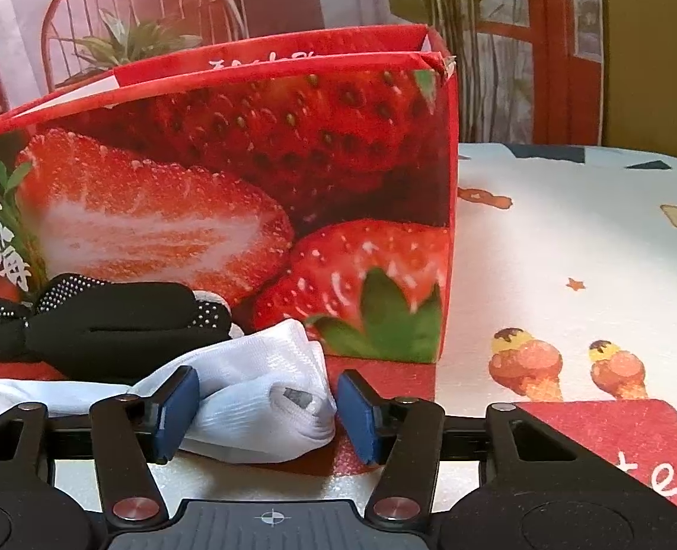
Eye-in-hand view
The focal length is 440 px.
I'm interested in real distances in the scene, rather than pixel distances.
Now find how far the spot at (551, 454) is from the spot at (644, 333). about 7 in
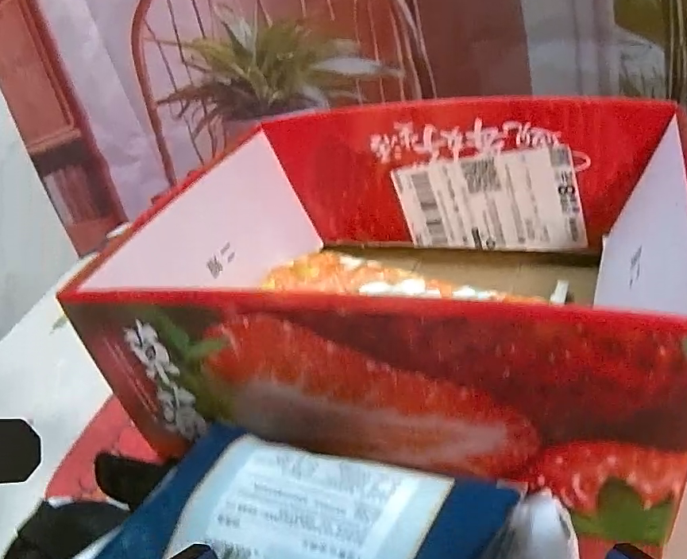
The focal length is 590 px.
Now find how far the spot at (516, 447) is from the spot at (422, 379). about 2 in
